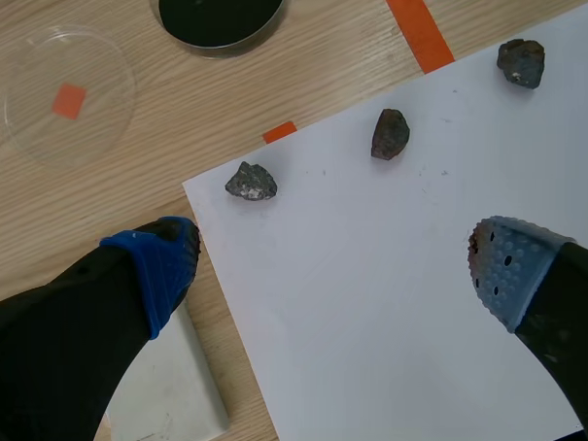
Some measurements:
(1) Tell me if the white paper at (375, 333) is nearer to the camera than 4 inches. (yes/no)
Solution: No
(2) Give me the depth of point (226, 404).
Solution: 8.3 inches
(3) I need to know if point (137, 137) is closer than 4.3 inches to the camera. (yes/no)
Solution: No
